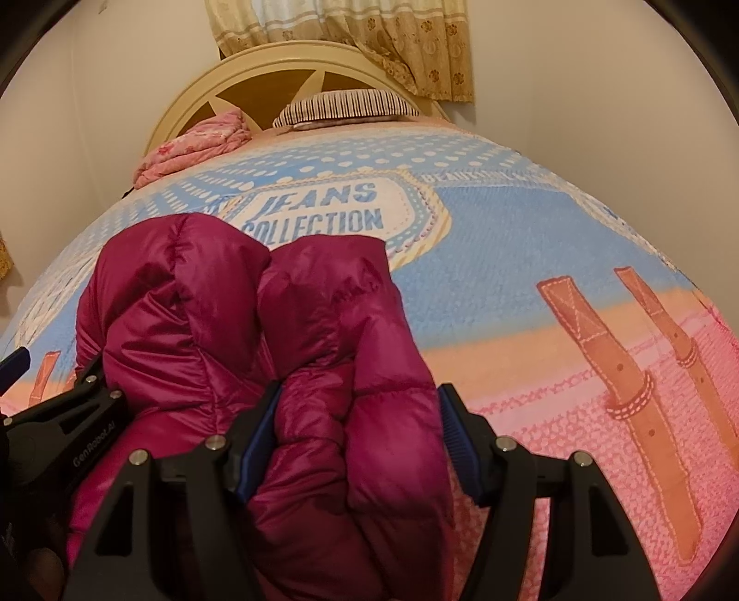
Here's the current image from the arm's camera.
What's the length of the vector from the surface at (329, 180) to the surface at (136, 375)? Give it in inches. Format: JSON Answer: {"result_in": 15.6}
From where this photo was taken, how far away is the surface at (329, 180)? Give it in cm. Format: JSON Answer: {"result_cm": 40.8}
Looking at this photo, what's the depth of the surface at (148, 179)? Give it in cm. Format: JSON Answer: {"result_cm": 84.9}
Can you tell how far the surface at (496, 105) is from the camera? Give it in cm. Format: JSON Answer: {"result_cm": 116.9}
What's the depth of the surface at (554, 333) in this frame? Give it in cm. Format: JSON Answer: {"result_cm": 15.9}
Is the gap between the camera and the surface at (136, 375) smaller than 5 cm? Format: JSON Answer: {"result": false}
